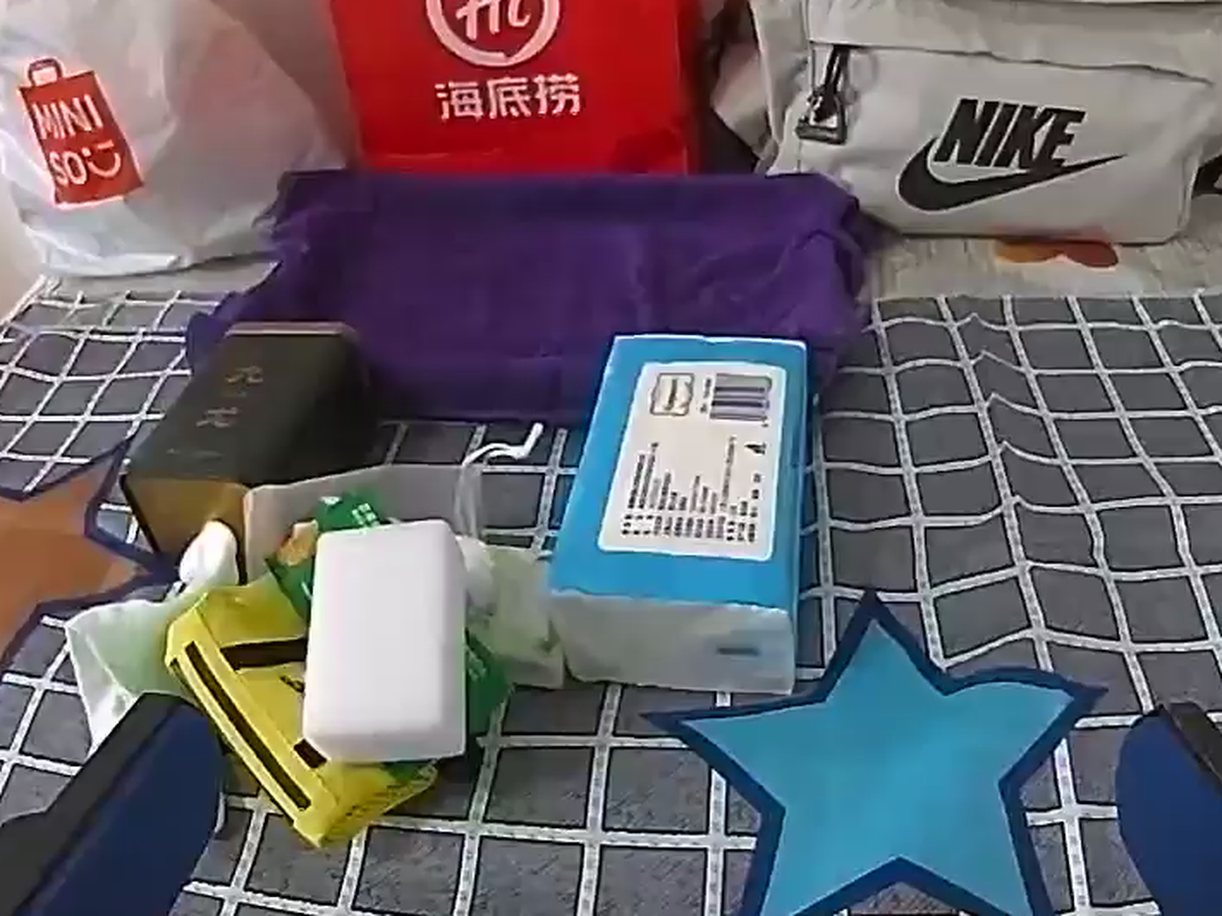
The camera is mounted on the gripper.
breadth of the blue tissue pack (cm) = 9.2
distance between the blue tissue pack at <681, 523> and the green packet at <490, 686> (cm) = 9.5
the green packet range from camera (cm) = 36.1
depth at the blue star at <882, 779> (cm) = 36.0
